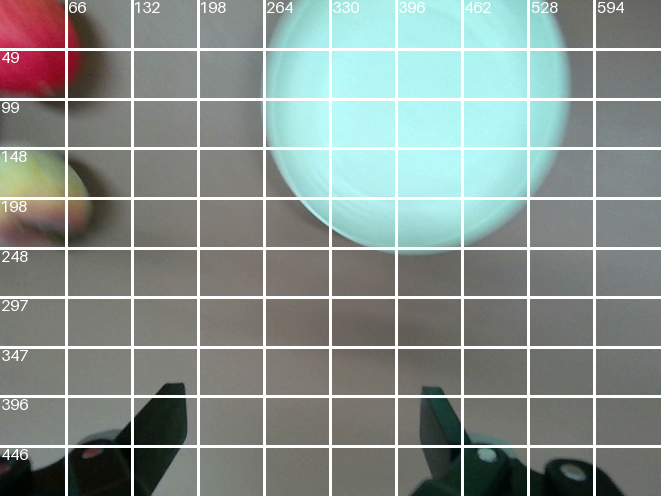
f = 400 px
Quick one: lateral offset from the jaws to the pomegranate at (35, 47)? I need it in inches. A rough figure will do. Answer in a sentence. To be in line with the pomegranate at (35, 47), the fingertips should slide 7 inches left.
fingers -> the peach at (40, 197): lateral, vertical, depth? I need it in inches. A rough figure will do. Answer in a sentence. Relative to the jaws and in their own frame, the peach at (40, 197) is 8 inches left, 3 inches up and 5 inches forward.
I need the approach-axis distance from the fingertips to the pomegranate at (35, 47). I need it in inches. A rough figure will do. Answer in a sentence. Only counting the approach direction, the pomegranate at (35, 47) is forward of the fingertip plane by 5 inches.
